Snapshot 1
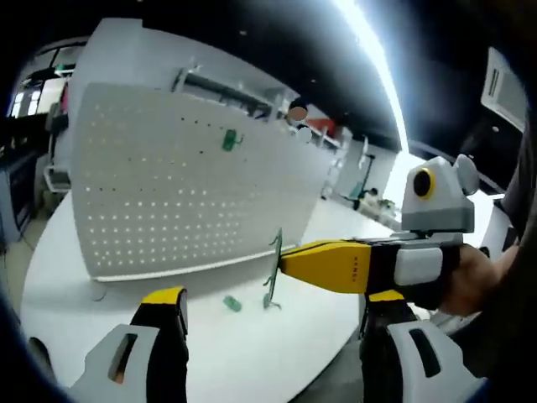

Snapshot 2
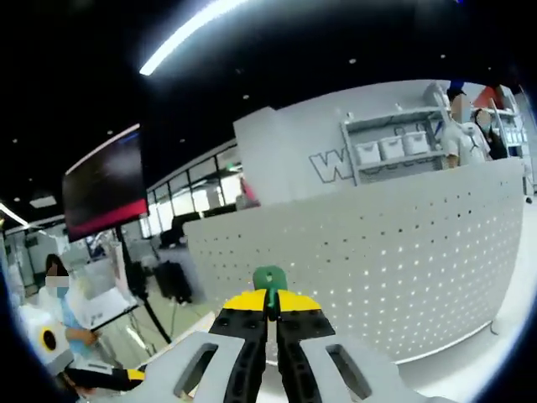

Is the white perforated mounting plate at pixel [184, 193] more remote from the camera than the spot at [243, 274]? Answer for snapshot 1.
no
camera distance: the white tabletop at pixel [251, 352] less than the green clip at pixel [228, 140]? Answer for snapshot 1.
yes
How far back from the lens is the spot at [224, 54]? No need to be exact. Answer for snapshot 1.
2108 millimetres
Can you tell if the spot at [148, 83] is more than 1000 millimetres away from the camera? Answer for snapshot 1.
yes
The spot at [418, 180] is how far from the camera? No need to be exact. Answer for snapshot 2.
164 millimetres
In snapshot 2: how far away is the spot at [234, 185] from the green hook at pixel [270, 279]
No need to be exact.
3816 millimetres
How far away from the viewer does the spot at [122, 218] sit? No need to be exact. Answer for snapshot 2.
465 millimetres
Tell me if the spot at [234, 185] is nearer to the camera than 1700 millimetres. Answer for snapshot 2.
no
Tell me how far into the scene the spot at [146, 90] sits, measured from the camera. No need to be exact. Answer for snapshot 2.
1480 millimetres
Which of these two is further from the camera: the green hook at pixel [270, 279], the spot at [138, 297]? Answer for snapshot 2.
the spot at [138, 297]
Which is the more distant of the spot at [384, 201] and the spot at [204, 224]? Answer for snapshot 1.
the spot at [384, 201]
